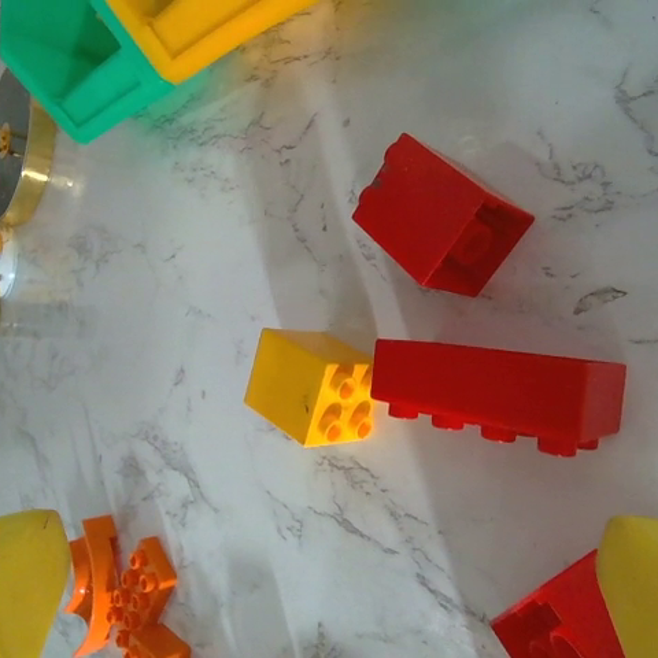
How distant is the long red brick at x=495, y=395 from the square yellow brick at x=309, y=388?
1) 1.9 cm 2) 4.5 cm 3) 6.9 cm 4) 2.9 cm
3)
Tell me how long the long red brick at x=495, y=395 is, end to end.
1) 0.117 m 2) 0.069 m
2)
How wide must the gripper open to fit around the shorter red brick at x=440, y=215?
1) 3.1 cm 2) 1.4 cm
1)
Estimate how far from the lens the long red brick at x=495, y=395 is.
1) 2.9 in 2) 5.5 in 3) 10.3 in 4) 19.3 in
2)
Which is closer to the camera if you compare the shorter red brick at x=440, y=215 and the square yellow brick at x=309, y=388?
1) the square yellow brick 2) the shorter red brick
2)
